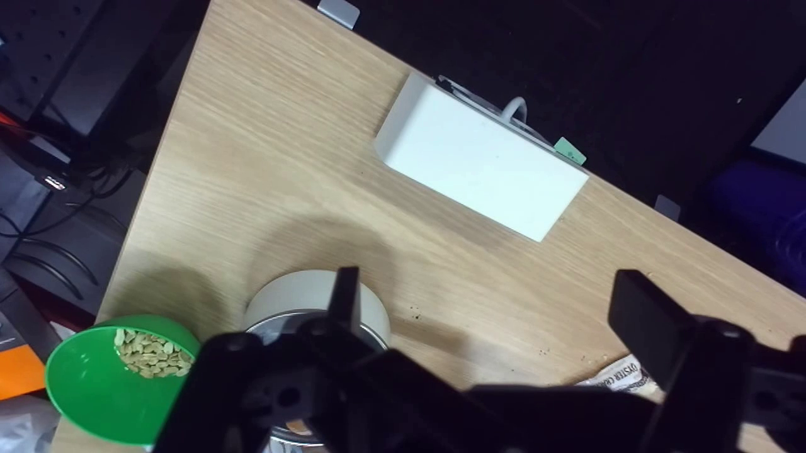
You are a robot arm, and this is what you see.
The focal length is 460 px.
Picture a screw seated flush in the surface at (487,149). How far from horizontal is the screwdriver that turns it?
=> Approx. 88 degrees
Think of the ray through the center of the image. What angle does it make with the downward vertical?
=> Approx. 24 degrees
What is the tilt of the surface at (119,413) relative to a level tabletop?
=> Approx. 77 degrees
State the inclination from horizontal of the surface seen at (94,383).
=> Approx. 77 degrees
